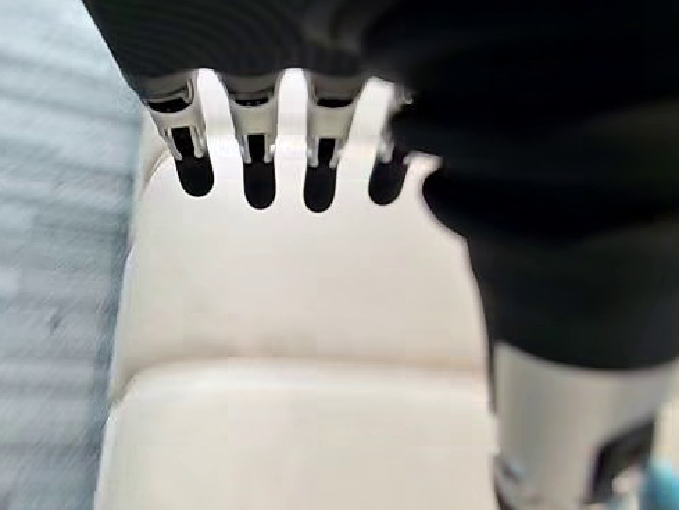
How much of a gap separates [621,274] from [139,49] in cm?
8.8

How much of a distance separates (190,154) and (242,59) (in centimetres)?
7.2

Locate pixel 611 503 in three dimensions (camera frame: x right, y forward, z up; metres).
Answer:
(0.050, 0.079, -0.045)

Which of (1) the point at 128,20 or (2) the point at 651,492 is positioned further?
(2) the point at 651,492

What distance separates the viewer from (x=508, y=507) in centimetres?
9.0

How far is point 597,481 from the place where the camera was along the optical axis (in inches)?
2.91

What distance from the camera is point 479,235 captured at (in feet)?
0.204

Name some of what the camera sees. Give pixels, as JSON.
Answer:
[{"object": "sofa seat", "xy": [289, 442]}]

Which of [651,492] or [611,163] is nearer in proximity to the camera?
[611,163]

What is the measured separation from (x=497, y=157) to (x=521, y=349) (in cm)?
2.9

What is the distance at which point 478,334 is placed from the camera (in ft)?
0.873

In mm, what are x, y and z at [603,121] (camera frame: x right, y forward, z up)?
(28, 48, 14)

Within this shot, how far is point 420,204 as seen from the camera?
0.286m

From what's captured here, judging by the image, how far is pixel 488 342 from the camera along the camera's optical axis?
0.072 meters

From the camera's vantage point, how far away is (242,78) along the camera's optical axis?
92mm

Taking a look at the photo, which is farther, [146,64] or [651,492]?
[651,492]

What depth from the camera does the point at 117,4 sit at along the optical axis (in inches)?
2.78

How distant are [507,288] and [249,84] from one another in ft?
0.225
